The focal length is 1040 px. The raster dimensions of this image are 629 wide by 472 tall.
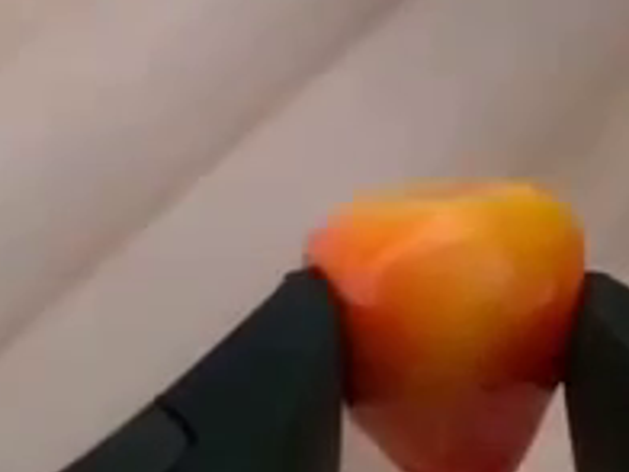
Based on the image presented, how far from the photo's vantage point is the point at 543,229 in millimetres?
101

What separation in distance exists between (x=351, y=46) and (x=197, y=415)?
107 millimetres

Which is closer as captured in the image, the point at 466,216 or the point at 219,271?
the point at 466,216

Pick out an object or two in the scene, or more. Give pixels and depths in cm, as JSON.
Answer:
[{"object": "small orange fruit", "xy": [447, 306], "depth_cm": 9.8}]

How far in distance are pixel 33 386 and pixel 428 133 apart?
0.230 ft

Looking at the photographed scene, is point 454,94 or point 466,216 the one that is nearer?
point 466,216

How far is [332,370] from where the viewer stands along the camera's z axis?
0.090 metres

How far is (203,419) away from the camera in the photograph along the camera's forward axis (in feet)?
0.241

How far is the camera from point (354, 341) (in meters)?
0.102

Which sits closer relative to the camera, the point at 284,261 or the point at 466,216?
the point at 466,216

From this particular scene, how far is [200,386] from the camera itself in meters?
0.078

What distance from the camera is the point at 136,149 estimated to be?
161 millimetres

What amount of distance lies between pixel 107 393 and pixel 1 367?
0.015 meters

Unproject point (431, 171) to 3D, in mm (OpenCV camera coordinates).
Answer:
(19, -10, 163)

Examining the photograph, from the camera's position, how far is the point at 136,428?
7.3cm

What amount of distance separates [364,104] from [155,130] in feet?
0.109

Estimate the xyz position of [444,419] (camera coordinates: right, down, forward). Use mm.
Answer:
(13, 18, 102)

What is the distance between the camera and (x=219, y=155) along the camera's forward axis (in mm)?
162
